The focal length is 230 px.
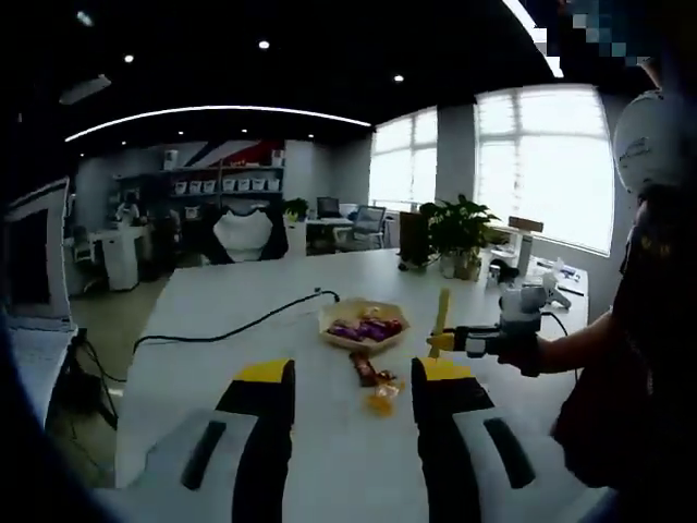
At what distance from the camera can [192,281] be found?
709 mm

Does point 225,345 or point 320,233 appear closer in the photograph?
point 225,345

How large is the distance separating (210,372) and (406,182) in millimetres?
3580

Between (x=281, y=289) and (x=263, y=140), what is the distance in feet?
16.26

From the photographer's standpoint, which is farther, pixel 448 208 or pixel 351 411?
pixel 448 208

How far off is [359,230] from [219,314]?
2546mm

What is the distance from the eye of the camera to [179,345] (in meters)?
0.36

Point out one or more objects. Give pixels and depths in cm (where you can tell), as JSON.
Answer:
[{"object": "orange-wrapped candy", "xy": [382, 398], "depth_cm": 30.4}, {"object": "potted plant", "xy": [460, 231], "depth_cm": 91.2}, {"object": "white counter", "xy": [218, 376], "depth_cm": 31.1}, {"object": "dark brown wrapped bar", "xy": [364, 368], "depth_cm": 36.8}, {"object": "black cable", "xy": [249, 325]}, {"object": "tray", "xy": [364, 324], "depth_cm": 50.8}]

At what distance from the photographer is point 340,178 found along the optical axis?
514.4 centimetres

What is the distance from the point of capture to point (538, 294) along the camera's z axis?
0.25 meters

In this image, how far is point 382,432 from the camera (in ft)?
0.80

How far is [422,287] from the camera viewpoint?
0.81 m

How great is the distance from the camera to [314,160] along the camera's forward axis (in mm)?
4887

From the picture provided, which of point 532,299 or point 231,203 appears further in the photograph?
point 231,203

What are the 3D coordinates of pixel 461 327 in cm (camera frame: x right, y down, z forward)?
(18.0, 11.6, 34.7)

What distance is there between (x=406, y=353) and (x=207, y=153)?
542.0 cm

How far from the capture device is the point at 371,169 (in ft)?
13.67

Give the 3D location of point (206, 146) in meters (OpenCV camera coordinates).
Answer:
(-3.285, -2.481, 3.826)
